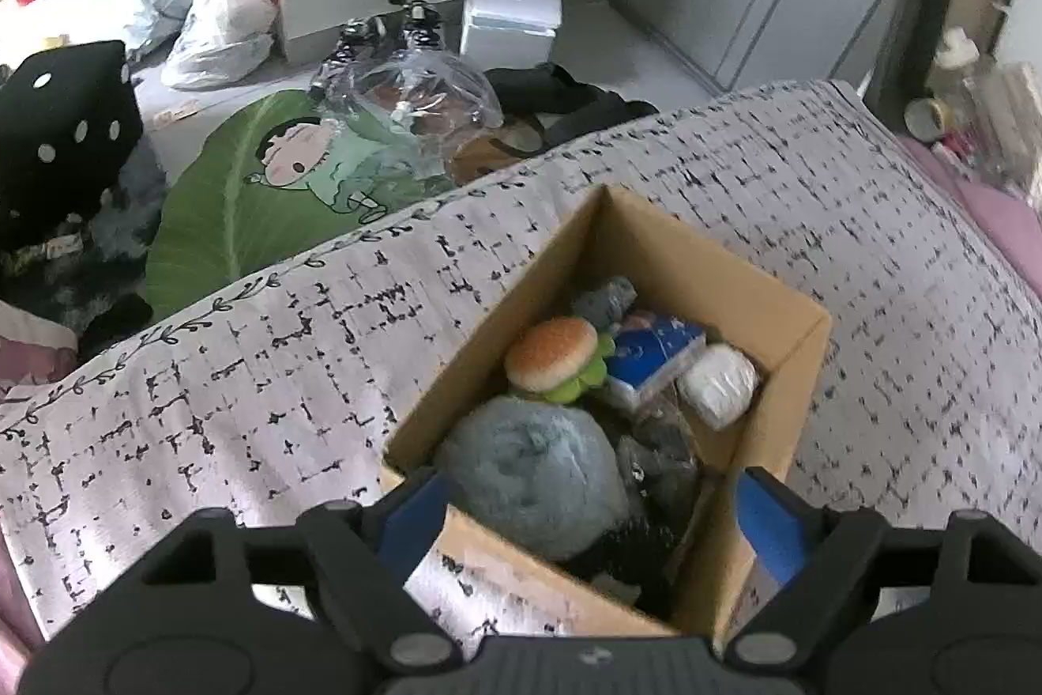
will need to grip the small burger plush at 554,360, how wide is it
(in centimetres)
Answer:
4.8 centimetres
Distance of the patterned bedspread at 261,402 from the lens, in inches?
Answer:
11.5 inches
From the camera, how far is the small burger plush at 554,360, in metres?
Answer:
0.287 metres
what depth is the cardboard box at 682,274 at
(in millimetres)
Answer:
338 millimetres
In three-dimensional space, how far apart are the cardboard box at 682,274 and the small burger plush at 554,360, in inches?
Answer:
3.9 inches
